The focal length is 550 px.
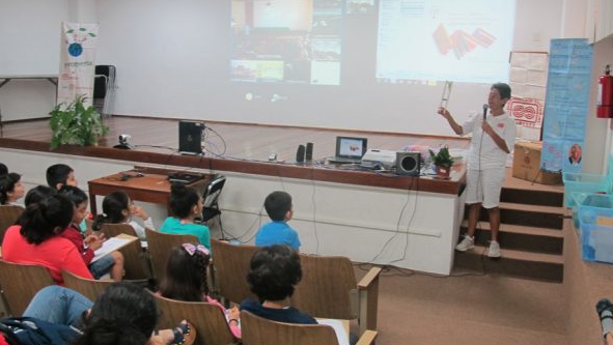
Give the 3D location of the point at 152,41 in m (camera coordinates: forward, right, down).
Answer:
(10.73, -2.96, -2.52)

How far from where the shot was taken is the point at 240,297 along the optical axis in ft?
10.7

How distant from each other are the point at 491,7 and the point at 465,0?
0.40 m

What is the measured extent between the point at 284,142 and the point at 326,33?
252 cm

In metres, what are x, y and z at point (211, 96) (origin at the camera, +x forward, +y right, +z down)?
(10.42, -1.79, -1.42)

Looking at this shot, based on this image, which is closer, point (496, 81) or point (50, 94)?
point (496, 81)

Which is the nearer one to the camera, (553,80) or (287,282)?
(287,282)

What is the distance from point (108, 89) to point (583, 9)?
8509mm

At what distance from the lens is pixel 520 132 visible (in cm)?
696

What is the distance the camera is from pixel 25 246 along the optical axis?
109 inches

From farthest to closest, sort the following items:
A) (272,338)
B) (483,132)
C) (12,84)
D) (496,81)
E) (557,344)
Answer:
(12,84) > (496,81) > (483,132) > (557,344) > (272,338)

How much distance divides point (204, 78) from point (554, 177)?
22.5ft

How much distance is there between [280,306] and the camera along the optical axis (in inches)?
89.3

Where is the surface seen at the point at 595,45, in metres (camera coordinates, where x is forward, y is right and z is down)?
(5.18, 2.73, -1.20)

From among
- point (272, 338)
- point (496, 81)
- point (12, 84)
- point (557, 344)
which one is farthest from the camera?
point (12, 84)

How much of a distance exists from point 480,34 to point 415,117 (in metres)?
1.60

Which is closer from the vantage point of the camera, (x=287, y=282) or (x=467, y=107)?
(x=287, y=282)

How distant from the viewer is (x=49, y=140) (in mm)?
6701

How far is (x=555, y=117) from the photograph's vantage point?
17.3ft

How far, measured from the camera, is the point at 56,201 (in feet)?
8.99

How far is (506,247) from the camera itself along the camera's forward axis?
4840 millimetres

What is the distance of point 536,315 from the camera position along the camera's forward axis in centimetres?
386

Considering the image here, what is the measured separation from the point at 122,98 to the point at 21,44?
6.68 ft
